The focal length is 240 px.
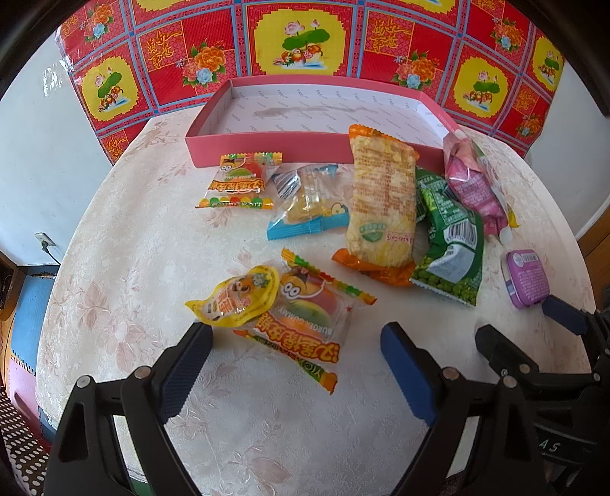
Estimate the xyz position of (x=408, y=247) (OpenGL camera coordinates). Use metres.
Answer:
(0.062, 0.007, -0.116)

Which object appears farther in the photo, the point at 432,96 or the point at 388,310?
the point at 432,96

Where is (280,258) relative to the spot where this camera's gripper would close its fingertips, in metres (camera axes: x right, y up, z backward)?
(-0.009, 0.036, -0.007)

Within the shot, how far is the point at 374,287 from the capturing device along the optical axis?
0.421 ft

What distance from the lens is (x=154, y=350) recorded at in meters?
0.108

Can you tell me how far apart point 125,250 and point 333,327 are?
0.154m

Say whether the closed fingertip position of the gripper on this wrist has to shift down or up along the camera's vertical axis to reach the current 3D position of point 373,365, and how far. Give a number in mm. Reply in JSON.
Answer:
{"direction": "down", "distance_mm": 20}

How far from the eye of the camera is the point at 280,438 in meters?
0.089

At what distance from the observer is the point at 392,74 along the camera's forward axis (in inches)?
8.98

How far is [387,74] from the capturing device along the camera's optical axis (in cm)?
22.8

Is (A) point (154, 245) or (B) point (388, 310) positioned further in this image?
(A) point (154, 245)

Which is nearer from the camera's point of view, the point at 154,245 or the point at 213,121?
the point at 154,245

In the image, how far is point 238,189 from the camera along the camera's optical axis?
0.139 meters

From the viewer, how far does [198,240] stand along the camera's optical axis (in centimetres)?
14.5

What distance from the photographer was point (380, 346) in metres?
0.110

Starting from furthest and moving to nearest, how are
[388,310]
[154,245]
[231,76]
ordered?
1. [231,76]
2. [154,245]
3. [388,310]

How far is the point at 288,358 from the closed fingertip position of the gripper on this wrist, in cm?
2.5

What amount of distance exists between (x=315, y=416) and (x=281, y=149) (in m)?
0.182

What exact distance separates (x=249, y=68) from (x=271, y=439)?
0.371 meters

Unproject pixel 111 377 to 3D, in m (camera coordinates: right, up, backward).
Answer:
(-0.112, -0.072, -0.096)

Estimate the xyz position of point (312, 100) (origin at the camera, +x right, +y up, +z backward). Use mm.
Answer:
(23, 206, -251)

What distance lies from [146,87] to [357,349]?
1.317ft

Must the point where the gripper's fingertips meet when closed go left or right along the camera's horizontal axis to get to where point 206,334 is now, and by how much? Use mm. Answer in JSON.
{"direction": "left", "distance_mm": 43}

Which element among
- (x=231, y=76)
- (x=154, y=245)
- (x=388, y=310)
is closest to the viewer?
(x=388, y=310)

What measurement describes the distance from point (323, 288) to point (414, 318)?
60mm

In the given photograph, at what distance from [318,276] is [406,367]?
0.058 meters

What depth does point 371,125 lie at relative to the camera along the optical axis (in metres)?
0.222
